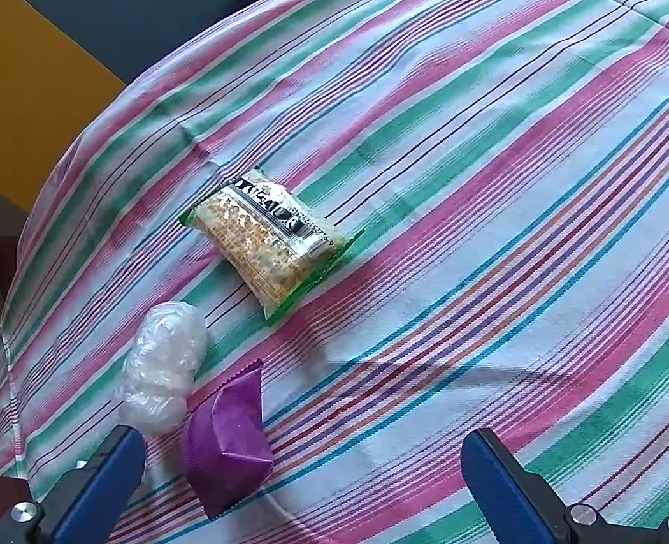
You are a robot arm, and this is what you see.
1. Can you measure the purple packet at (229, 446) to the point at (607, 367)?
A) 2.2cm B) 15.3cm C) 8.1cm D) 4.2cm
B)
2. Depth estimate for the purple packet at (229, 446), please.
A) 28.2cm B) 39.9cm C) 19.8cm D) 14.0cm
D)
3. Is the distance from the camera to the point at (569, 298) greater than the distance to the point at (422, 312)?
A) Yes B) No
B)
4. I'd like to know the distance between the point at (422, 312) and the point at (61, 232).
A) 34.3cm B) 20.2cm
A)
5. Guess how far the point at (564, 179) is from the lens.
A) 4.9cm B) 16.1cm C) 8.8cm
B)
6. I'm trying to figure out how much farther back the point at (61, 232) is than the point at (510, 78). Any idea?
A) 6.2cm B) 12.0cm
B)
